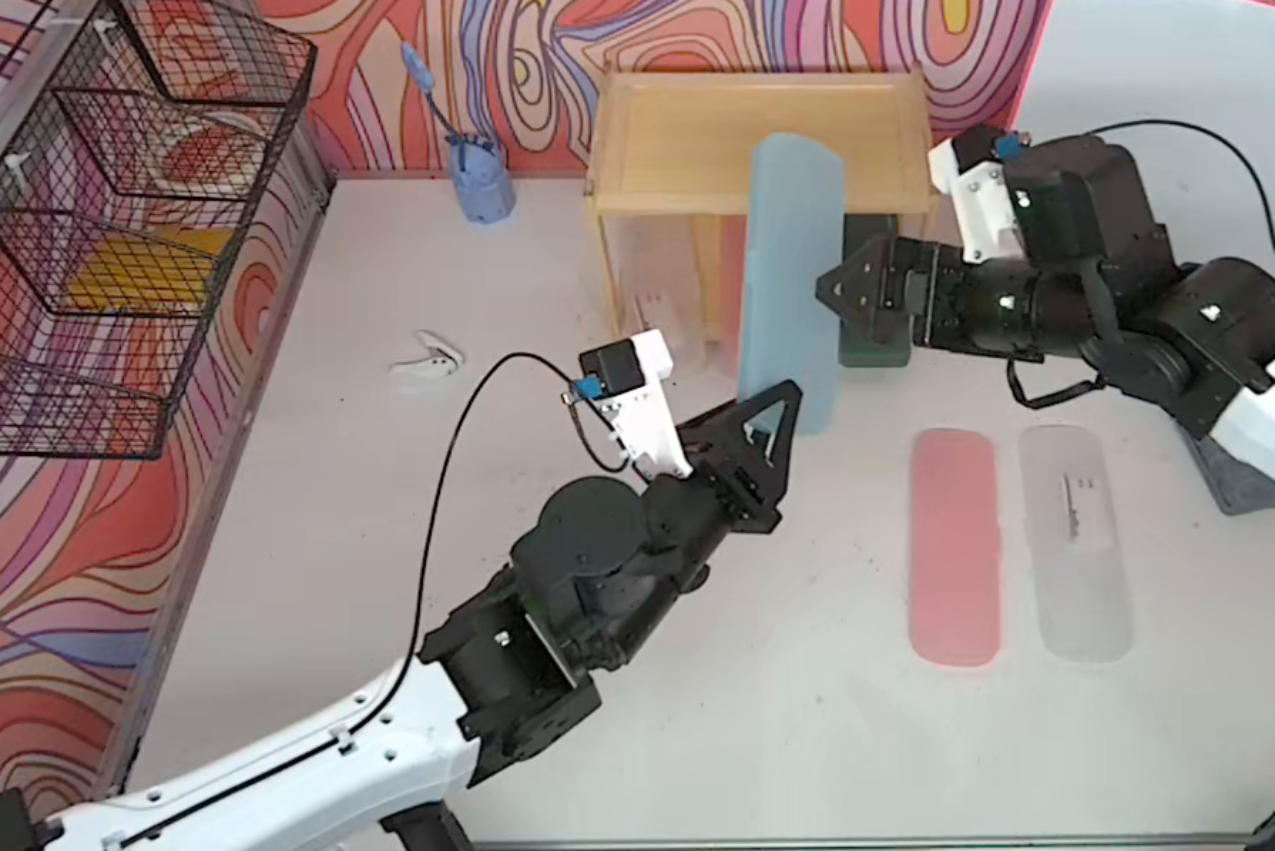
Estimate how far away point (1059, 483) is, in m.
0.956
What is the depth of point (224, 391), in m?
1.067
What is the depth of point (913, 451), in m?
1.002
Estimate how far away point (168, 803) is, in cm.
45.9
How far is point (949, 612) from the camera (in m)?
0.891
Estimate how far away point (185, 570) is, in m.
0.970
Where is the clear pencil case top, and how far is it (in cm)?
(1079, 566), 92.4 cm
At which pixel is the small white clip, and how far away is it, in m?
(432, 371), 1.041 m
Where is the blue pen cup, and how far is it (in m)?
(483, 170), 1.130 m
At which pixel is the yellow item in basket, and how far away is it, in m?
(153, 274), 0.732 m
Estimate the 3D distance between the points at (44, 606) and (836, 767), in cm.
63.0
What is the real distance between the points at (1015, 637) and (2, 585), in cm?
78.6
